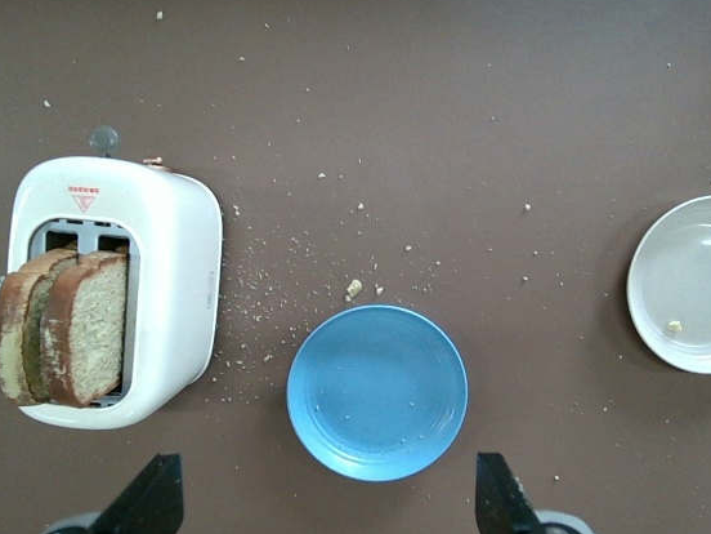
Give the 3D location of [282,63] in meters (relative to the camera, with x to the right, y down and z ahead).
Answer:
(-0.079, -0.220, 0.543)

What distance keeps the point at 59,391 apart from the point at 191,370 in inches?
6.30

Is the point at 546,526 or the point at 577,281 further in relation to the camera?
the point at 577,281

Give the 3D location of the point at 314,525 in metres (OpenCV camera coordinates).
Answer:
(-0.047, 0.302, 0.576)

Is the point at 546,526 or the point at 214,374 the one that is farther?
the point at 214,374

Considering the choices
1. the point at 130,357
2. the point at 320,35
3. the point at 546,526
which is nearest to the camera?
the point at 546,526

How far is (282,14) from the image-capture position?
540mm

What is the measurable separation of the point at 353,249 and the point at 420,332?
0.384 feet

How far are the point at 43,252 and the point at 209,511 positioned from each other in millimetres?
353

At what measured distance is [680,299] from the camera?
0.553m

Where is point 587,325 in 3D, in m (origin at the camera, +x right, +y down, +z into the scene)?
(0.265, 0.067, 0.562)

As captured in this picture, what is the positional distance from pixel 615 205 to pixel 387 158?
26.1 centimetres

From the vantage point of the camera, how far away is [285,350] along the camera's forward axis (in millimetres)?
563

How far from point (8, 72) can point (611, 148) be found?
662 millimetres

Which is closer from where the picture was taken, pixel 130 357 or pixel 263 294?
pixel 130 357

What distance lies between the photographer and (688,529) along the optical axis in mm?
578

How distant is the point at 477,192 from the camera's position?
0.553m

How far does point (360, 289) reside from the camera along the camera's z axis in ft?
1.835

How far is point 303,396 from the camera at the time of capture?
554mm

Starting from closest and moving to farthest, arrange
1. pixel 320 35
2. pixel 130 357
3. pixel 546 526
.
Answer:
pixel 546 526 < pixel 130 357 < pixel 320 35

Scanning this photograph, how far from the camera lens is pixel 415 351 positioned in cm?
55.5

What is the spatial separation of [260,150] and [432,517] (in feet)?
1.523

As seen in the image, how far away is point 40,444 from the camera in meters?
0.568
